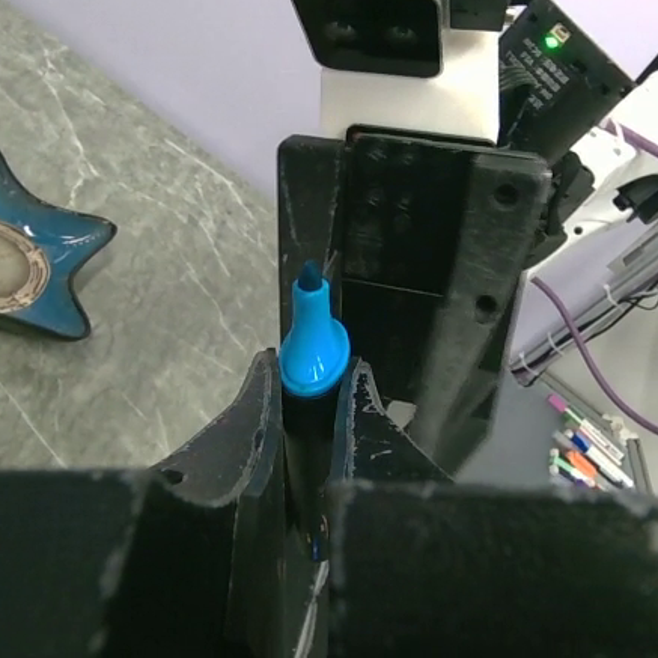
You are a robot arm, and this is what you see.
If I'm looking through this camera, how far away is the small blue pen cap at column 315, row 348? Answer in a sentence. The camera is 12.7 centimeters from the small blue pen cap at column 315, row 348.
